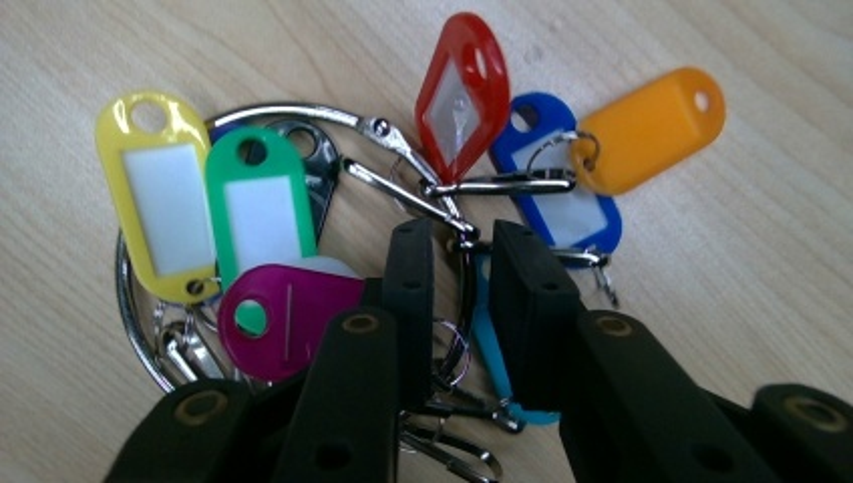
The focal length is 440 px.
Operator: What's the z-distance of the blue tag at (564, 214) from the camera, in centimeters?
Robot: The depth of the blue tag at (564, 214) is 11.4 centimeters.
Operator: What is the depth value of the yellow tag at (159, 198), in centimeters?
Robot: The estimated depth of the yellow tag at (159, 198) from the camera is 9.7 centimeters.
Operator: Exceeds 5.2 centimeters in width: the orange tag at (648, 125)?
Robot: No
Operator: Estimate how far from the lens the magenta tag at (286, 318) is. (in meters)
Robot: From the viewpoint of this photo, the magenta tag at (286, 318) is 0.096 meters away.
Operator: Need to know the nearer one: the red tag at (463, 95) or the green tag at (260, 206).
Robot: In the depth comparison of the red tag at (463, 95) and the green tag at (260, 206), the closer one is the red tag.
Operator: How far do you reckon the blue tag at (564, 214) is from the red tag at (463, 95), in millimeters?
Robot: As the crow flies, the blue tag at (564, 214) to the red tag at (463, 95) is 50 millimeters.
